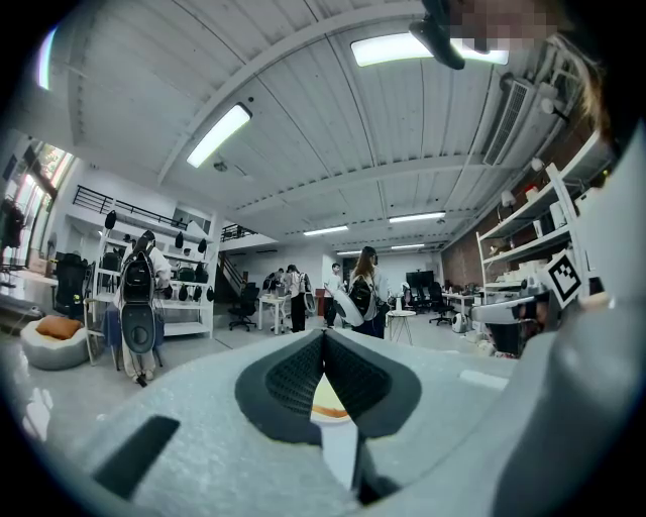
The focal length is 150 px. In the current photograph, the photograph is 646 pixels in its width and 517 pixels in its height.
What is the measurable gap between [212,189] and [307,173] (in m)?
2.048

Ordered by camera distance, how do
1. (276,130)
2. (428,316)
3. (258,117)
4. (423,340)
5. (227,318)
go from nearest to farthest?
(258,117)
(276,130)
(423,340)
(227,318)
(428,316)

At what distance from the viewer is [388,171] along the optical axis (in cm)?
205.0

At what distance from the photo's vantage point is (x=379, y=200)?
3.085 metres

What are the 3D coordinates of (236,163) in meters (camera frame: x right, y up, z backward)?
(-1.374, 1.463, -2.051)

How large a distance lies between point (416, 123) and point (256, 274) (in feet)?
19.450

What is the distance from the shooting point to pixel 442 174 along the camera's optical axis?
81.13 inches

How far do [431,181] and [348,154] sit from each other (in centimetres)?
164.8

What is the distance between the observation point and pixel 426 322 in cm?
364.1

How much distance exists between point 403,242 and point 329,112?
15.510 feet

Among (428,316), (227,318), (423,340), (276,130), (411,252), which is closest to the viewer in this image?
(276,130)

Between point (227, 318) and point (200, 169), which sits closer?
point (200, 169)

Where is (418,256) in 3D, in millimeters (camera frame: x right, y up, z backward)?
(3517, -117, -5028)

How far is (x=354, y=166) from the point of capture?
2.184 metres

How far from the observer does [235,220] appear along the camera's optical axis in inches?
146.97

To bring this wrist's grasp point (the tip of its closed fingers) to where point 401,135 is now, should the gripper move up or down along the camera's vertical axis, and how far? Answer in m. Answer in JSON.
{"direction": "up", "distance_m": 1.579}

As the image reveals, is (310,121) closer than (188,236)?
Yes

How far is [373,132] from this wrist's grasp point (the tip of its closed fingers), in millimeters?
2245

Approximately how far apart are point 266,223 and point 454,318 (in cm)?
556.3

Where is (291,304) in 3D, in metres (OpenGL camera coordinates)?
(-0.703, -1.154, -3.326)

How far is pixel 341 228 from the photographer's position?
364.7cm

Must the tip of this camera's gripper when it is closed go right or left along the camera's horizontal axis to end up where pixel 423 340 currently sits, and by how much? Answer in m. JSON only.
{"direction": "right", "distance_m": 2.005}

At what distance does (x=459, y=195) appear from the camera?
2530 mm

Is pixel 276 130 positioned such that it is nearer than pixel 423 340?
Yes

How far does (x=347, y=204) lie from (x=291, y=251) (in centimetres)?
285.4

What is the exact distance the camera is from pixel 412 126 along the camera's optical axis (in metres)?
1.377

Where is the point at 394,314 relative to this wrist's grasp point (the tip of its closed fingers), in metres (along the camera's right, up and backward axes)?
(1.156, -0.931, -2.122)
